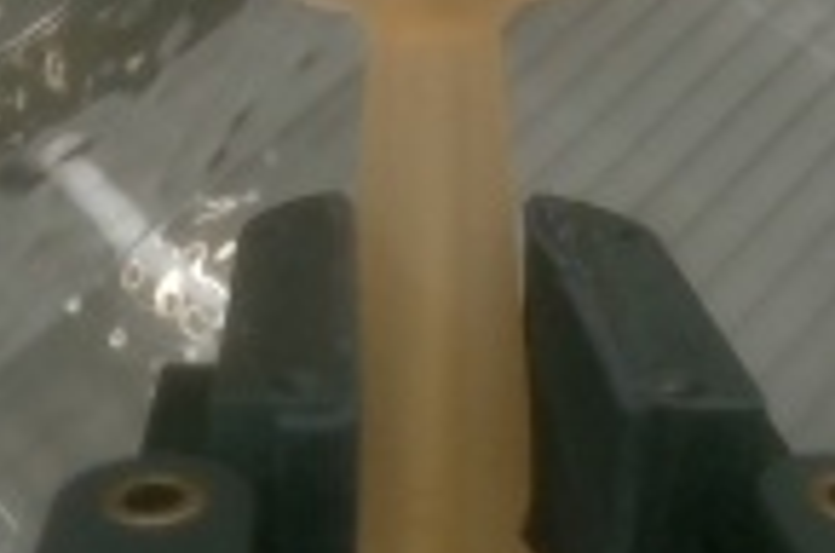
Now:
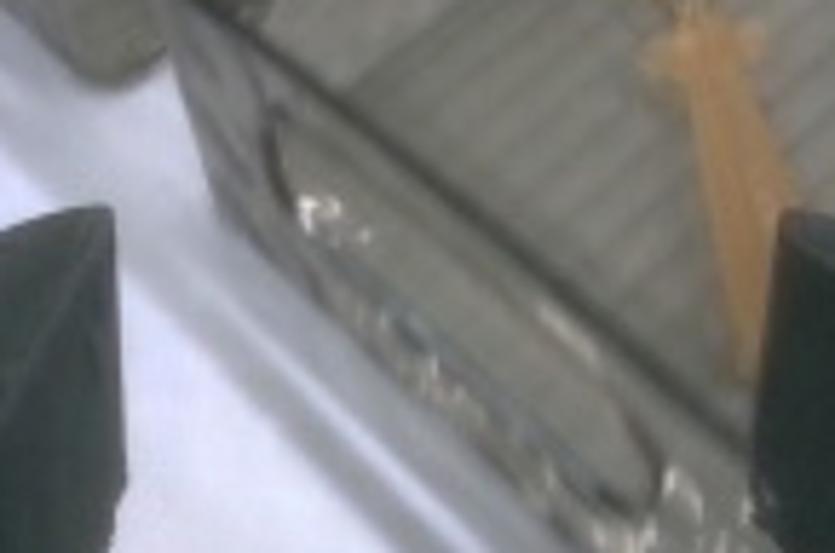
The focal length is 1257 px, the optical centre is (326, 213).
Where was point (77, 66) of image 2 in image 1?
out of view
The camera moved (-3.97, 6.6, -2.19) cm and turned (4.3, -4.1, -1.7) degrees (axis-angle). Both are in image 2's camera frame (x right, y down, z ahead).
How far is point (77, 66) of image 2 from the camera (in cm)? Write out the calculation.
Match in image 1: out of view, so can't triangulate
Estimated depth ≈ 28.2 cm
